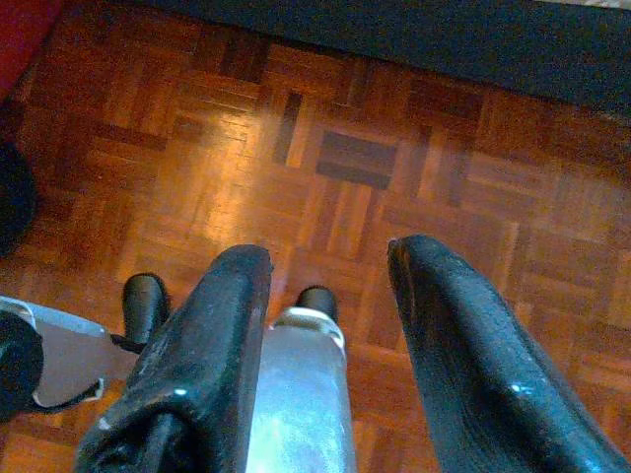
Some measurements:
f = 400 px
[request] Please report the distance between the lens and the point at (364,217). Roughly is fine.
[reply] ~680 millimetres.
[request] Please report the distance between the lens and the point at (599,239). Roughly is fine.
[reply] ~675 millimetres.
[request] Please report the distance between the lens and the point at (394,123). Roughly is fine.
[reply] ~684 millimetres.
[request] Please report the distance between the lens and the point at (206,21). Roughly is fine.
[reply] ~691 millimetres.
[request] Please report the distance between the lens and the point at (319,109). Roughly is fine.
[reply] ~685 millimetres.
